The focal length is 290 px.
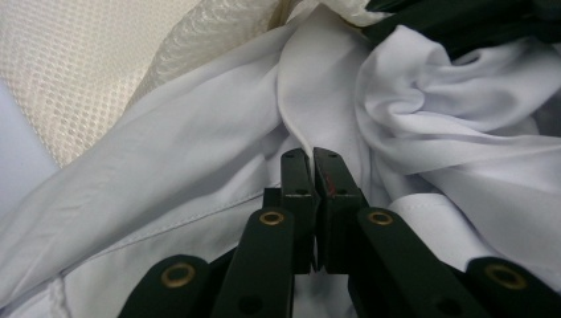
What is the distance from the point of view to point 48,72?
161mm

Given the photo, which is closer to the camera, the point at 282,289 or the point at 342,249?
the point at 282,289

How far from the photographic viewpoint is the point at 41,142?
0.153m

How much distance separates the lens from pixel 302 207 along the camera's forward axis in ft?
0.251

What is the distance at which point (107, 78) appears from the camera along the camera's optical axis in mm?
162

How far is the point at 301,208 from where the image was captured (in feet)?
0.252

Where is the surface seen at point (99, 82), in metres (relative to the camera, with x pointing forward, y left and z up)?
(0.161, 0.102, 0.043)

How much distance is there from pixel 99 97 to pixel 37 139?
39mm

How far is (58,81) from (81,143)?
0.040 metres

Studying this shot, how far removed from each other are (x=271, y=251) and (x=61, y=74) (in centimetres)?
17.2

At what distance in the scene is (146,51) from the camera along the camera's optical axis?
16.9 centimetres

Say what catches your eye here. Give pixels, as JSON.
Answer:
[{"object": "garment", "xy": [430, 100]}, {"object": "mesh", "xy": [72, 73]}]

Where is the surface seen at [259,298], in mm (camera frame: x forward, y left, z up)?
(50, 4, -24)

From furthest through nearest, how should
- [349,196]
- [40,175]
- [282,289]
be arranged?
[40,175] → [349,196] → [282,289]

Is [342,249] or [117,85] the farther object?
[117,85]

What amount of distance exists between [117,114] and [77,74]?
0.113ft

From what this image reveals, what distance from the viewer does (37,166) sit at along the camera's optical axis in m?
0.151

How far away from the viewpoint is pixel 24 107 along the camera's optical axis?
155 mm
